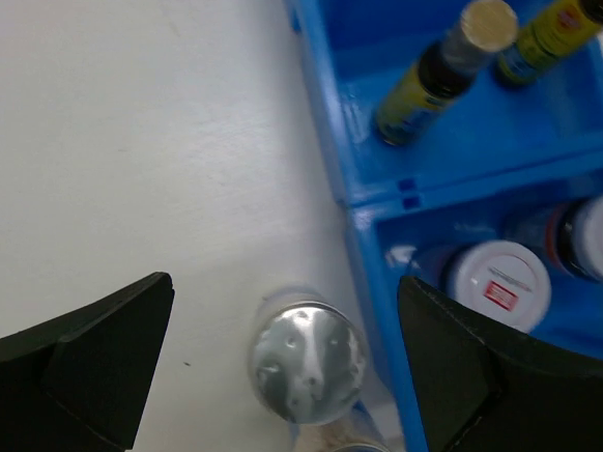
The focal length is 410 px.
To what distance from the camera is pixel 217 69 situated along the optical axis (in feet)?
1.12

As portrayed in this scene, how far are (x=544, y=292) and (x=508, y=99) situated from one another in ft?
0.62

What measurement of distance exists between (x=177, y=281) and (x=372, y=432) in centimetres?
19.0

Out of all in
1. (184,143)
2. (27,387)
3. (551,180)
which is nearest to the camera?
(27,387)

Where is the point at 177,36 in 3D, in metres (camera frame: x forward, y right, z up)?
(0.342, -0.104, 0.158)

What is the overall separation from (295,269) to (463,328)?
0.25 metres

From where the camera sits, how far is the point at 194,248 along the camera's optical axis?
13.08 inches

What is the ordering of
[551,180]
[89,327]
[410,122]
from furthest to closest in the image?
[410,122], [551,180], [89,327]

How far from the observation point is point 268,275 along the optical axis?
13.19 inches

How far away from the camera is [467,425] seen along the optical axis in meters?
0.09

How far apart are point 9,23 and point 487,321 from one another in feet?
1.36

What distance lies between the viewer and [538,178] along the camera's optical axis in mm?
238

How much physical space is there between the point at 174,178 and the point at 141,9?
0.14 m

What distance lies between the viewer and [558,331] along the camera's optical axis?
344 mm

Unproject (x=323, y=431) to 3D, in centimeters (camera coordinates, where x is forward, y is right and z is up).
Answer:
(21.7, 1.2, -11.2)

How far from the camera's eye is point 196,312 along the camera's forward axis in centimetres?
32.9

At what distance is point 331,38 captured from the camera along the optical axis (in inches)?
12.60

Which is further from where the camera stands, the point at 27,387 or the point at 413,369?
the point at 413,369

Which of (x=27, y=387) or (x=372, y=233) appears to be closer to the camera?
(x=27, y=387)

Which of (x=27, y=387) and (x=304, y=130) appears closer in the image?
(x=27, y=387)

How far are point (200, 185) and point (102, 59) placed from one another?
5.22 inches

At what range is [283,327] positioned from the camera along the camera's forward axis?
18.7 cm

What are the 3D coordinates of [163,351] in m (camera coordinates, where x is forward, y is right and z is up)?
(0.325, -0.113, -0.102)
